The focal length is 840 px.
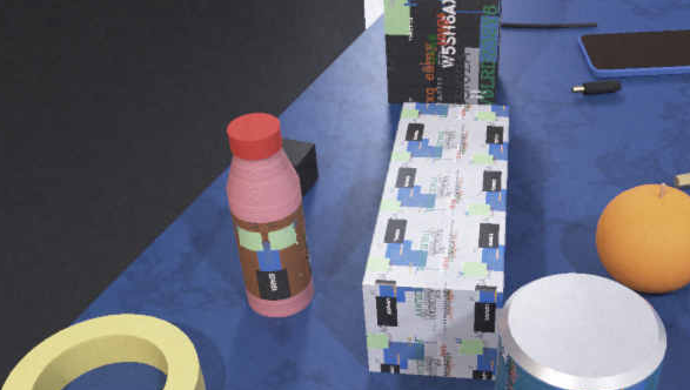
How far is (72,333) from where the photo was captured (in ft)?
1.682

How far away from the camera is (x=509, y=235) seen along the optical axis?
0.594 m

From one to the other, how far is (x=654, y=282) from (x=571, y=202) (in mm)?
125

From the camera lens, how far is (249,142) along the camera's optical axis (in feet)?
1.555

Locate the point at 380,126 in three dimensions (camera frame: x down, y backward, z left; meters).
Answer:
(-0.059, -0.725, -0.031)

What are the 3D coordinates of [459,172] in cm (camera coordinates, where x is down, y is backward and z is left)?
(-1.5, -53.6, -7.3)

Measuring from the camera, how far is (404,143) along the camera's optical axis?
567 mm

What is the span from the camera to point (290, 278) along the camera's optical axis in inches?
20.81

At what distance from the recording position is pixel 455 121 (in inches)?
23.07

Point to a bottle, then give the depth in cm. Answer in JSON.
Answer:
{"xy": [268, 217], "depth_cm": 49.7}

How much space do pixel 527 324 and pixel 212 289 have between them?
0.864 feet

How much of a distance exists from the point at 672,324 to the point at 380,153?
27.6 centimetres

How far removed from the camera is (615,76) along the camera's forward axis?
2.507ft

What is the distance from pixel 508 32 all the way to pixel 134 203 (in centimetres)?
56.5

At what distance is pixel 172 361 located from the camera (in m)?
0.487
